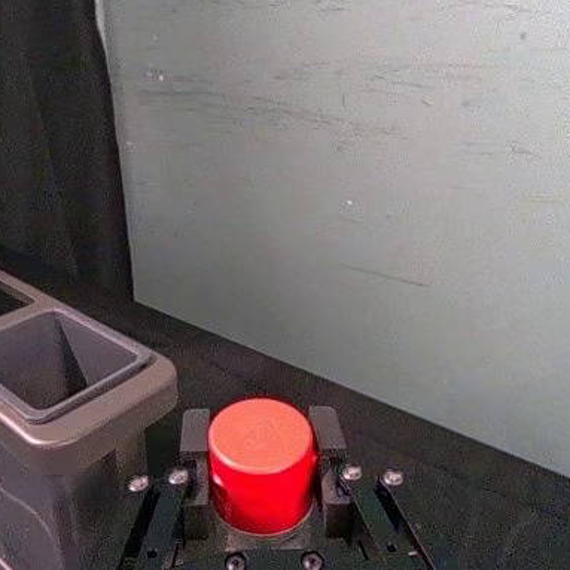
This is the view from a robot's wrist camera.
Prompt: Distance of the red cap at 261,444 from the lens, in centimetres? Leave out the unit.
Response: 14.4

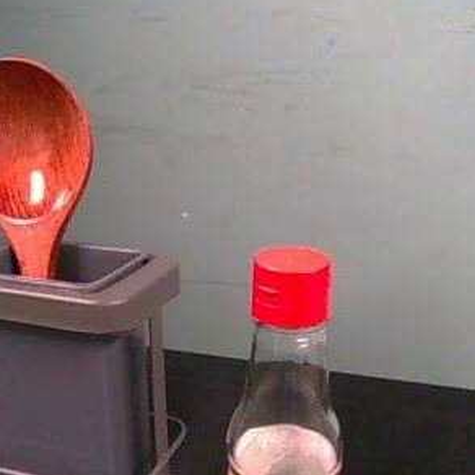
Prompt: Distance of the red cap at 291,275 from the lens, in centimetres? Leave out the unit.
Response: 22.2

